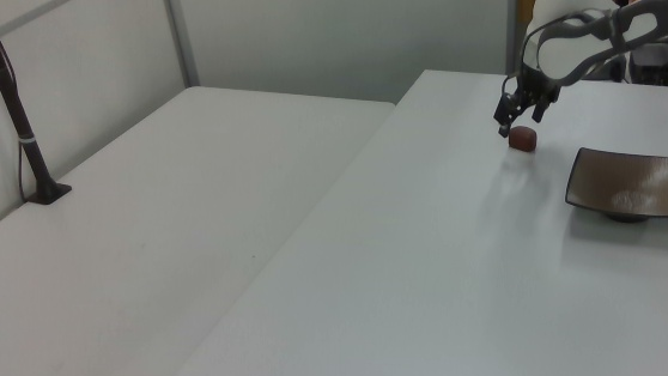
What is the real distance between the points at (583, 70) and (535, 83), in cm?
19.9
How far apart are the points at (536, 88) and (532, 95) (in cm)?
4.0
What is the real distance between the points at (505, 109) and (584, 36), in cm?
28.3
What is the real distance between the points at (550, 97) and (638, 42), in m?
0.392
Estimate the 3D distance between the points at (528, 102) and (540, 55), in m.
0.211
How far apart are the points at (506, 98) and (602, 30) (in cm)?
29.9
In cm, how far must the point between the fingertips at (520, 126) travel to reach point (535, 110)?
4.8
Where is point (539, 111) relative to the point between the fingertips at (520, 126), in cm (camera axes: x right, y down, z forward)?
4.0, -3.0, 0.0
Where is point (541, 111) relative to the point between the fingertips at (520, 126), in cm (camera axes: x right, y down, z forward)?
4.3, -2.9, -0.6
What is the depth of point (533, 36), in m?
1.317
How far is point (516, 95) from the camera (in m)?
1.412
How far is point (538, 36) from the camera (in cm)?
130.9
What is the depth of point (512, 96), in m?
1.407
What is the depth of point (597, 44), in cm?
114.4
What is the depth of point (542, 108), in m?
1.498
